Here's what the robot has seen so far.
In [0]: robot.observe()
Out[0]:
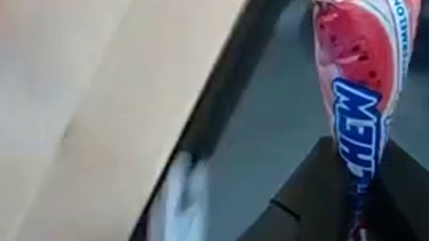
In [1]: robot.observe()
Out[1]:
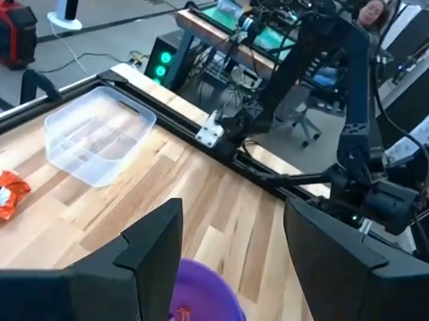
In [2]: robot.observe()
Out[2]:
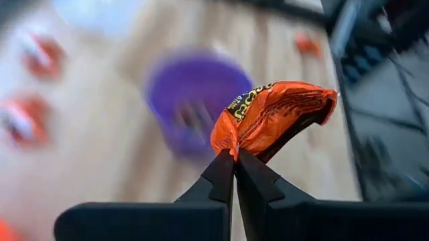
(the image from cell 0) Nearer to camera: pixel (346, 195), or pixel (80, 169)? Pixel (346, 195) sits closer.
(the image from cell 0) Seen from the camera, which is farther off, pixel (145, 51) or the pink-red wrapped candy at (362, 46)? Pixel (145, 51), I'd say.
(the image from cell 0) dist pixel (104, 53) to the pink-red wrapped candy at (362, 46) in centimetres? Just about 17.6 centimeters.
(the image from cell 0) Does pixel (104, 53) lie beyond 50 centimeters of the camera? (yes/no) no
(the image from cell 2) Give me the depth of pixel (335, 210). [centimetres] It's 3.5 centimeters away.
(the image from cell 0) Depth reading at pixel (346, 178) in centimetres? I'd estimate 8.5 centimeters.
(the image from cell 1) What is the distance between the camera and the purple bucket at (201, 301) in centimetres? The depth is 39.0 centimeters.
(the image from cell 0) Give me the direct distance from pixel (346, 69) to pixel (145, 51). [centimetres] ~17.3 centimeters
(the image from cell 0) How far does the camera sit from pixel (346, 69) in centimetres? Close to 7.7 centimeters.
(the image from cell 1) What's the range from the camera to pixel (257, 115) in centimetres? Estimated at 65.1 centimeters.
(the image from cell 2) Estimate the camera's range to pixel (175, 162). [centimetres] Pixel (175, 162) sits about 34.1 centimeters away.
